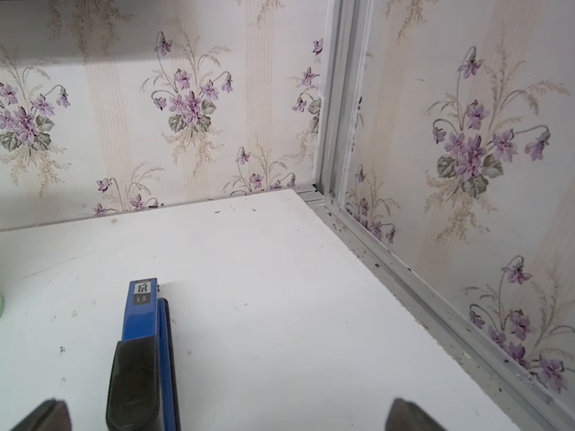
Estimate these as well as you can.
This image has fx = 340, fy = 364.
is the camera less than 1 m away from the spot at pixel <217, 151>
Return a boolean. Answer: True
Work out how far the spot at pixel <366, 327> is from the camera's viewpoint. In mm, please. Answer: 300
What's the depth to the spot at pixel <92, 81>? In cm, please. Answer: 40.0
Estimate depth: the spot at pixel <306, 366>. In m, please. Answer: 0.259
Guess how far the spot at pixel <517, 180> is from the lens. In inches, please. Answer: 13.5
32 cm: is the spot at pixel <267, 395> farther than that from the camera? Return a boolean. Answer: False
